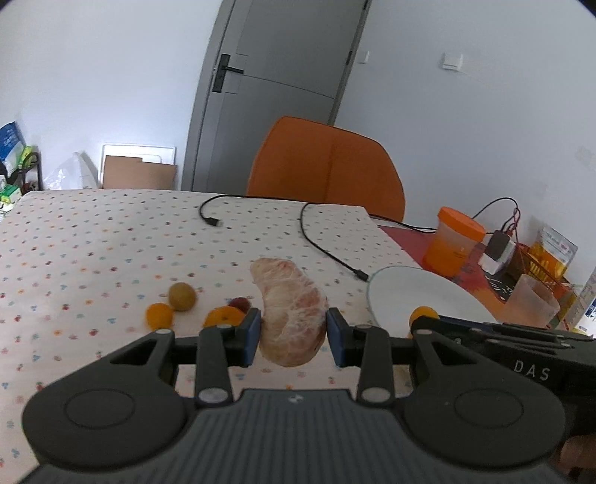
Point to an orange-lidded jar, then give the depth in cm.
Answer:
(452, 242), 42.6 cm

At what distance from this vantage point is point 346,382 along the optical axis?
21.2 centimetres

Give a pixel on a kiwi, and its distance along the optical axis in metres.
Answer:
[181,295], 0.226 metres

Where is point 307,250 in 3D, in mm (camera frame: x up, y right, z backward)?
(-2, 16, -384)

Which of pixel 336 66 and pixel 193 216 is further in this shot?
pixel 336 66

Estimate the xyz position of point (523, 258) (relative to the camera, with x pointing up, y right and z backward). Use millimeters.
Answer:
(-25, 578, -526)

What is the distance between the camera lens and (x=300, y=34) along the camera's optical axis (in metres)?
1.244

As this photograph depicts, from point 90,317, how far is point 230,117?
1.471 metres

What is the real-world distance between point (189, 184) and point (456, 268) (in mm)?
1492

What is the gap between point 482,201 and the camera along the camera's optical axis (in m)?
0.763

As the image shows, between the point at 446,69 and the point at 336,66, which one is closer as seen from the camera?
the point at 446,69

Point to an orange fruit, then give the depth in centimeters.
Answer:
(159, 315), 19.9 centimeters

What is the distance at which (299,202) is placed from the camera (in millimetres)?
534

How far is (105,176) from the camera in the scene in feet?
4.100

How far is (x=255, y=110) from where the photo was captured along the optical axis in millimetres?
1430

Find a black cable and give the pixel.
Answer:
(313,244)

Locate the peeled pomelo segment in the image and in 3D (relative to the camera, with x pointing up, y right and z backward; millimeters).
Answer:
(289, 317), at (-34, -3, -135)

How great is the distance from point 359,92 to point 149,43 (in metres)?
1.214

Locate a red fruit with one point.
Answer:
[240,303]

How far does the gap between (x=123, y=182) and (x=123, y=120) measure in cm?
35.7

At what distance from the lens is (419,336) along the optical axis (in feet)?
0.300

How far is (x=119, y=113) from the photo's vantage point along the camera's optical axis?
1.164 meters
